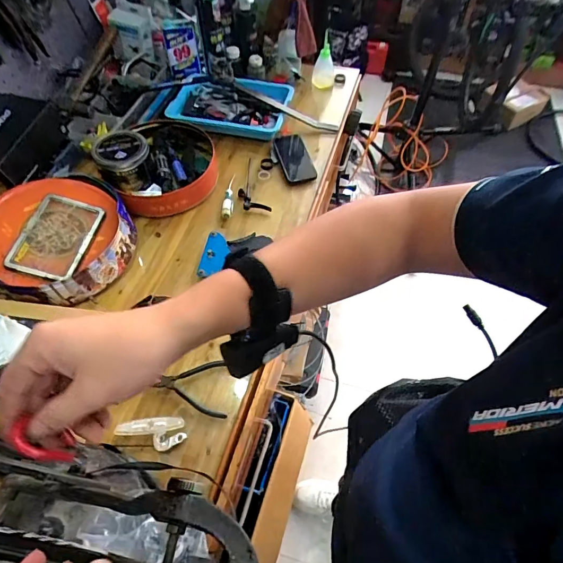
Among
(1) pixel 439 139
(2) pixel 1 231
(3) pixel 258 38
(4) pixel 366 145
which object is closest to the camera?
(2) pixel 1 231

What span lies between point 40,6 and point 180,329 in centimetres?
111.7

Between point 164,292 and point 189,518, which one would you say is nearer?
point 189,518

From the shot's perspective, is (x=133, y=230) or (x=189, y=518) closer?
(x=189, y=518)

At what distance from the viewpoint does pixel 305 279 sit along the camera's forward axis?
316 mm

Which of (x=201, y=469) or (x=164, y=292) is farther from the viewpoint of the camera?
(x=164, y=292)

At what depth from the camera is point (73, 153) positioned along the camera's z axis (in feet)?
3.29

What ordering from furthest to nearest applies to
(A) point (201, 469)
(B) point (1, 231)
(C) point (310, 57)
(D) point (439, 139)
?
(D) point (439, 139) → (C) point (310, 57) → (B) point (1, 231) → (A) point (201, 469)

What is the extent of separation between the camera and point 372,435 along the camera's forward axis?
0.43 metres

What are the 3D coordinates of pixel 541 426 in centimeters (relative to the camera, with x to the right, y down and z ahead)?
(13.8, 7.7, 20.2)

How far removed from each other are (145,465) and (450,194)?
563mm

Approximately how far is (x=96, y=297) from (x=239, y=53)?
78.9 cm

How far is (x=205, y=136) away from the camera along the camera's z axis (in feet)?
3.45

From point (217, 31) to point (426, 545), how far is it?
3.909ft

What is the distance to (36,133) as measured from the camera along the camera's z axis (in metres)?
0.93

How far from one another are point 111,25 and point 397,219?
1.18m

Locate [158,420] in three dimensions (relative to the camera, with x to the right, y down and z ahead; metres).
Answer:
(-0.209, 0.236, 0.650)

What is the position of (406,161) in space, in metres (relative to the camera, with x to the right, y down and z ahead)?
(0.730, -0.700, 2.300)

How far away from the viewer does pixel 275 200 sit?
960 mm

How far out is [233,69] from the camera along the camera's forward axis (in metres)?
1.16

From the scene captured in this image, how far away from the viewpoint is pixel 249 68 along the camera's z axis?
1.18 metres

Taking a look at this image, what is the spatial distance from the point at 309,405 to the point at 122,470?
2.276 ft

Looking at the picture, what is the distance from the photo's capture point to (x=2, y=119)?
0.89 meters
